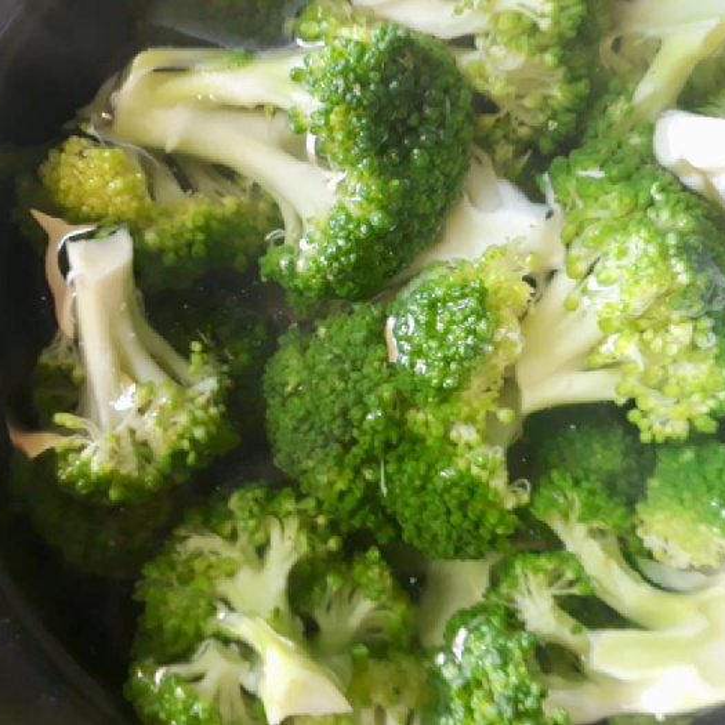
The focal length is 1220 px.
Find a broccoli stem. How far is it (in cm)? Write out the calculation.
Pixel: (231, 151)
Opposite edges: (118, 98), (333, 198)
Size in pixels = sqrt((333 - 118)^2 + (198 - 98)^2) = 237 px
True size ≈ 4.5 cm
Distance = focal length * true size / size in pixels = 1220 * 4.5 / 237 = 23.2 cm
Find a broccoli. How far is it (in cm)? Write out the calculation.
Pixel: (326, 151)
Opposite edges: (122, 82), (459, 189)
Size in pixels = sqrt((459 - 122)^2 + (189 - 82)^2) = 354 px
True size ≈ 6.4 cm
Distance = focal length * true size / size in pixels = 1220 * 6.4 / 354 = 22.1 cm
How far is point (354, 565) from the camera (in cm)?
22.9
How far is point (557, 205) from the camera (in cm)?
23.0
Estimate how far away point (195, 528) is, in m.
0.230
